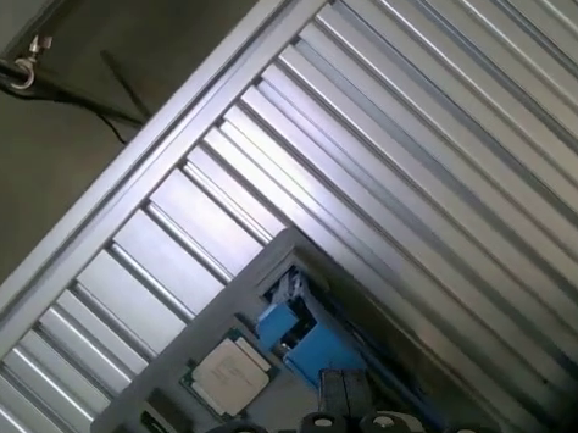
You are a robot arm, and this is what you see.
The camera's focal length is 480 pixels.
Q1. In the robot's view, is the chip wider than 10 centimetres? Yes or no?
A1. no

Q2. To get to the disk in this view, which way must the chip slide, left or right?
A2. right

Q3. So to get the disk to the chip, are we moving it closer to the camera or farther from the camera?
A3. farther

